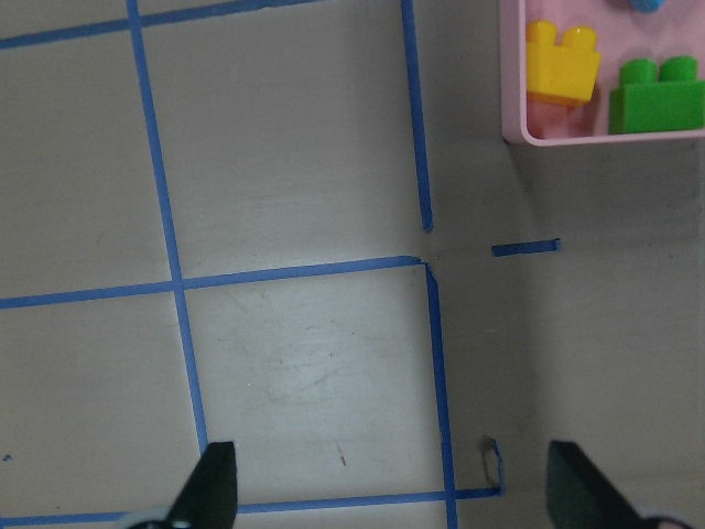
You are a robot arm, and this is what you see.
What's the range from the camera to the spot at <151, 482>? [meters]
0.522
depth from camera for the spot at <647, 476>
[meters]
0.489
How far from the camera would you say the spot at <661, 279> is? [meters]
0.460
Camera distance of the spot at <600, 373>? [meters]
0.477
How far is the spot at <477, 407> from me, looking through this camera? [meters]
0.489
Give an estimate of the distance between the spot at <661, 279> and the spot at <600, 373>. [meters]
0.101
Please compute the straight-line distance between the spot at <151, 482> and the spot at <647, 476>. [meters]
0.490
